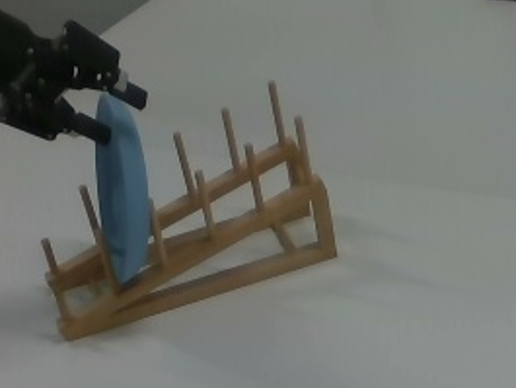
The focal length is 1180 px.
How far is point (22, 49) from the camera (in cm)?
106.9
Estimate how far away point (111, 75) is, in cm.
109.7
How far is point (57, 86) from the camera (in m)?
1.10
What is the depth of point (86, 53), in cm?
107.5
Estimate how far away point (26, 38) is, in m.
1.07
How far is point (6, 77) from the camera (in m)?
1.07
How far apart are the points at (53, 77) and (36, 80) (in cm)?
1.7
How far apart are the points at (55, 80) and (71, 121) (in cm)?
7.0
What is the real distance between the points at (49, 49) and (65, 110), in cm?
9.6
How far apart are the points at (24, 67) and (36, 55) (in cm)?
2.1
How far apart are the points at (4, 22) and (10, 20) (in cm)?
0.8
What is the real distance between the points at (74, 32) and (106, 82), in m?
0.06
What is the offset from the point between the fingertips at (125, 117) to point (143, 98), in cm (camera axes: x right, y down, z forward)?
2.2, -1.6, -2.6
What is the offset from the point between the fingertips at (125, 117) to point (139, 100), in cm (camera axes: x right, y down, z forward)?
1.9, -1.4, -3.1
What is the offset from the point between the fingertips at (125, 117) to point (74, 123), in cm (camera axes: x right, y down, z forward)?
-5.0, 0.6, -0.1
